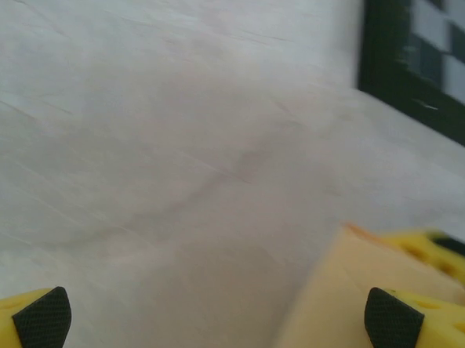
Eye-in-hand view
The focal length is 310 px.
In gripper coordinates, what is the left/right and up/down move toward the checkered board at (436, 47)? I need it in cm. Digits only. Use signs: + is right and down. 18.3, -6.7
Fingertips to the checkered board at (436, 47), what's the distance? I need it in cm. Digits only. 28.7
